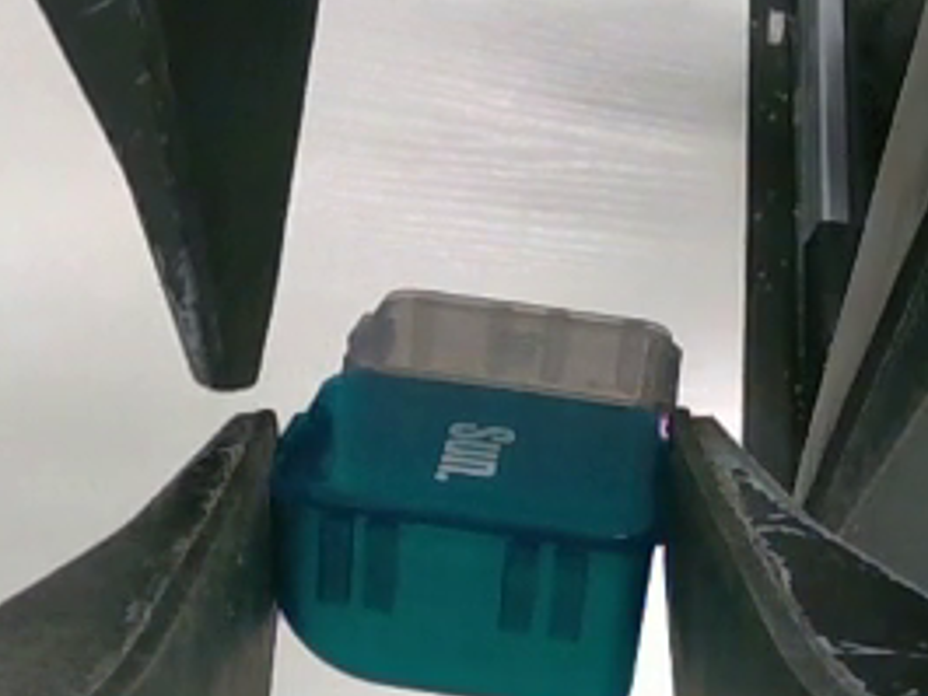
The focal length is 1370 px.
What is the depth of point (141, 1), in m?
0.141
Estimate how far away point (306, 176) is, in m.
0.473
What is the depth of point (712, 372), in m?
0.468
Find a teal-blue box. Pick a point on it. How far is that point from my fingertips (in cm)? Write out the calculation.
Where the fingertips would meet: at (481, 446), depth ≈ 14.9 cm
Teal-blue box: at (467, 526), depth ≈ 13.7 cm
Forward = object depth - fingertip depth = 13.7 - 14.9 = -1.2 cm
Right of the fingertips ≈ -0.1 cm
Down from the fingertips ≈ 0.7 cm
Distance = sqrt(forward^2 + right^2 + down^2) = sqrt((-1.2)^2 + (-0.1)^2 + 0.7^2) = 1.4 cm
